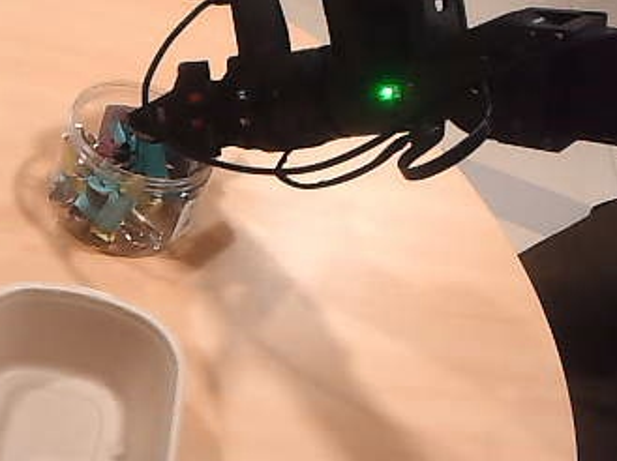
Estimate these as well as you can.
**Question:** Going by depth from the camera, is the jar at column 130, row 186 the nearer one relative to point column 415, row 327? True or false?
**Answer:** true

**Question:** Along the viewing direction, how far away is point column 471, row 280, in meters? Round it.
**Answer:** ~0.66 meters

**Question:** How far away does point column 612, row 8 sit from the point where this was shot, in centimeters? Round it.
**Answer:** ~321 centimeters

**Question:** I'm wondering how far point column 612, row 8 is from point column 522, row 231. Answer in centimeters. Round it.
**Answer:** ~151 centimeters

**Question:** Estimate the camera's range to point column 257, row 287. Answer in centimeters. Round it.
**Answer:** ~57 centimeters

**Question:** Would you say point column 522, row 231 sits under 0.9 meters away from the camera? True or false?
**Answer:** false

